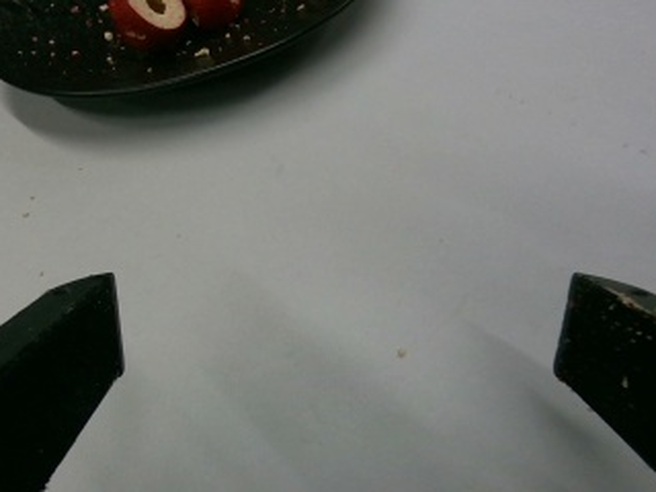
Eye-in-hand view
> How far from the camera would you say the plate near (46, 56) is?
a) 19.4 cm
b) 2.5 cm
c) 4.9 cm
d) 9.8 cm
a) 19.4 cm
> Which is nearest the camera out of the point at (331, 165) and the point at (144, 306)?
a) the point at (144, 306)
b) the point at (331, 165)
a) the point at (144, 306)
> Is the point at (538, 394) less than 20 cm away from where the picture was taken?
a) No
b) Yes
b) Yes
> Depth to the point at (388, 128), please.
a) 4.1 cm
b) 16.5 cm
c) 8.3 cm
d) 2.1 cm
b) 16.5 cm
